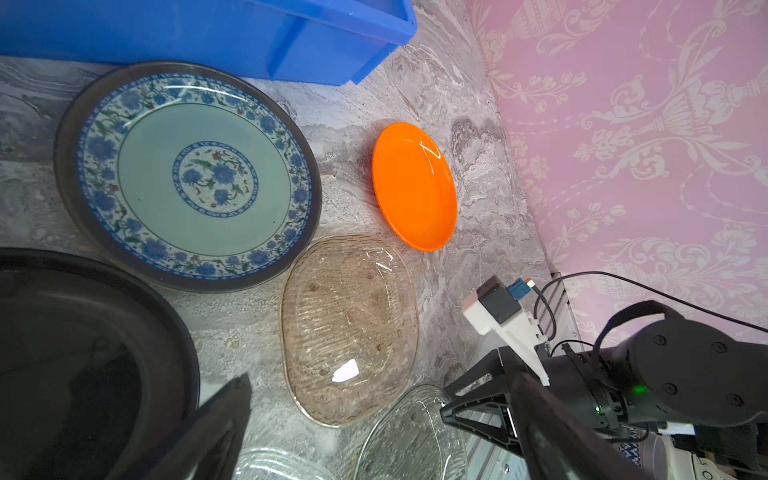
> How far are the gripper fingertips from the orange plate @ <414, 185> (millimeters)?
274 mm
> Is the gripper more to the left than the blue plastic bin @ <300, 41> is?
no
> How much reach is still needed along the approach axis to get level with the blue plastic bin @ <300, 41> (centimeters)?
17.5 cm
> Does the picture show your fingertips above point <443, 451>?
yes
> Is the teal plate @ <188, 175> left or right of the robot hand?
left
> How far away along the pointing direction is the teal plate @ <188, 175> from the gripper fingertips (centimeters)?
12.0 cm
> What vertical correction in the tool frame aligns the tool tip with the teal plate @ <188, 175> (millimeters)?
up by 39 mm
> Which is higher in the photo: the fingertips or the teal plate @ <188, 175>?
the teal plate @ <188, 175>
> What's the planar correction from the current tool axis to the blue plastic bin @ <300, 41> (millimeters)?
left by 60 mm, up by 119 mm
